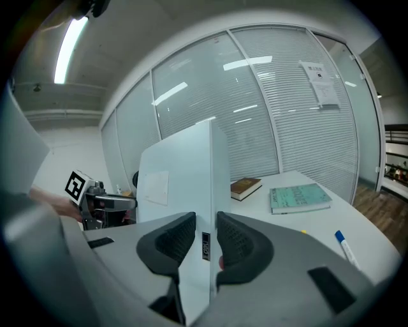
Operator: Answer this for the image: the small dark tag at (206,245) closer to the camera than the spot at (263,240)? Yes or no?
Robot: No.
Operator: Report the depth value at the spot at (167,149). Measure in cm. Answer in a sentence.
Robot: From the viewpoint of this photo, the spot at (167,149) is 14.4 centimetres away.
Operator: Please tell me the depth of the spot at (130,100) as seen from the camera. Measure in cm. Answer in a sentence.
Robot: From the lens, the spot at (130,100) is about 115.7 centimetres away.
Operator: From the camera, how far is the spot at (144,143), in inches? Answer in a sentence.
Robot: Seen from the camera, the spot at (144,143) lies at a depth of 45.9 inches.
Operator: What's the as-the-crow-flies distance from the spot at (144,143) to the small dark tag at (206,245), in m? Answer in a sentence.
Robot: The distance of the spot at (144,143) from the small dark tag at (206,245) is about 1.406 metres.
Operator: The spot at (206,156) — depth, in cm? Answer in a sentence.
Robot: Relative to the camera, the spot at (206,156) sits at a depth of 11.8 centimetres.
